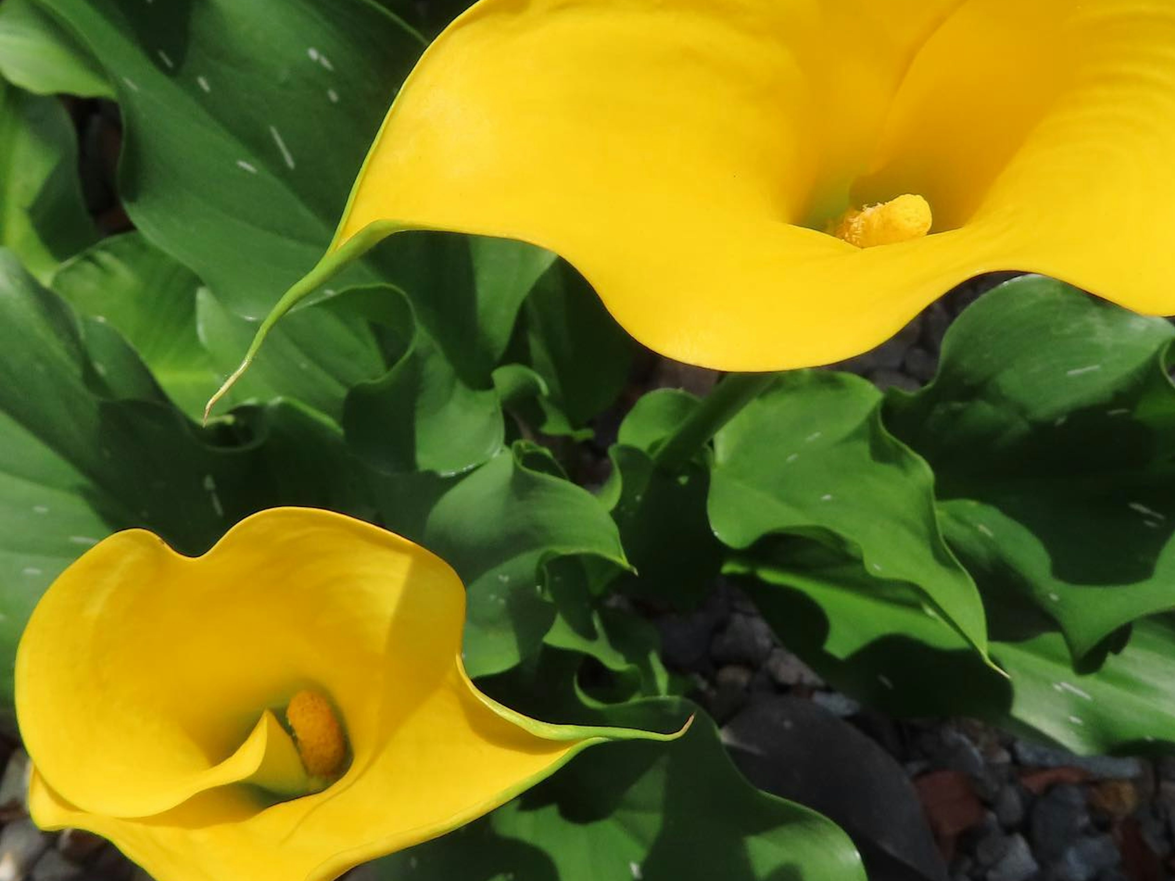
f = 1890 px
Which one is closer up, the flower stem or the small stone @ 1059,821? -> The flower stem.
which one closer to camera, the smaller yellow calla lily @ 267,711 or the green leaf @ 1030,665? -> The smaller yellow calla lily.
Could you estimate how far the point at 858,139 is from the camera? -> Roughly 9.2 in.
How far is the green leaf @ 1030,665 away from the flower stem @ 711,416? -> Roughly 2.7 in.
